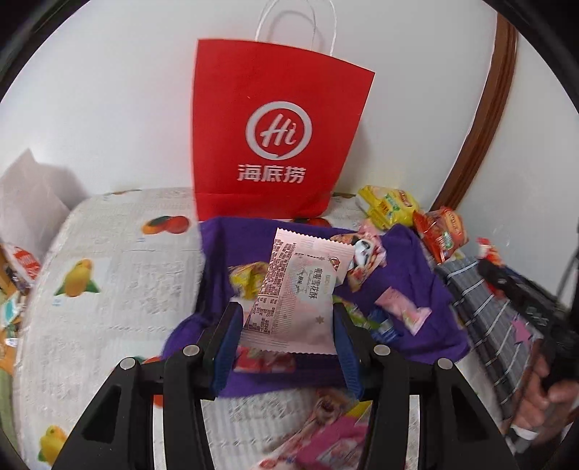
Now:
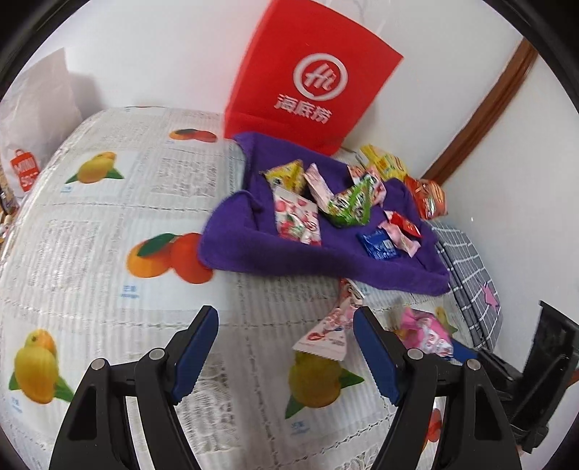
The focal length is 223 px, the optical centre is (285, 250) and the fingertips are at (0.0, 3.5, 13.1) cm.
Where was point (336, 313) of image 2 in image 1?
[296, 439]
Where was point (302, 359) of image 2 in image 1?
out of view
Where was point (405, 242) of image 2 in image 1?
[408, 317]
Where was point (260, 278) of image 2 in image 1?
[225, 399]
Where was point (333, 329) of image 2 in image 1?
[287, 458]
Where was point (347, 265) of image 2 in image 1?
[324, 378]
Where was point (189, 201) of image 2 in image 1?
[155, 318]
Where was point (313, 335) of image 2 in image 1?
[267, 462]
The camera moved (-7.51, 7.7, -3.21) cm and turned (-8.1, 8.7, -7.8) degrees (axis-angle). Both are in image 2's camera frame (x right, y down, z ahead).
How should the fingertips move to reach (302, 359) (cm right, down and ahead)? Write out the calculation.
In image 1: out of view, so can't triangulate
Depth ≈ 17.0 cm
Right of the camera ≈ 1.4 cm
Down from the camera ≈ 9.1 cm
From the fingertips = (right, down, depth) - fingertips = (1.4, 9.1, 17.0) - (0.0, 3.5, 13.1) = (1.4, 5.6, 3.9) cm
Would closing now pinch that exact spot? no
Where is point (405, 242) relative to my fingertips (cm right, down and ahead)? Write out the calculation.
In image 1: (408, 317)
Lens distortion: too large to triangulate
Depth ≈ 29.9 cm
Right of the camera ≈ 17.9 cm
Down from the camera ≈ -1.2 cm
From the fingertips = (right, down, depth) - fingertips = (17.9, -1.2, 29.9) - (0.0, 3.5, 13.1) = (17.9, -4.7, 16.8) cm
Would closing now pinch that exact spot? no
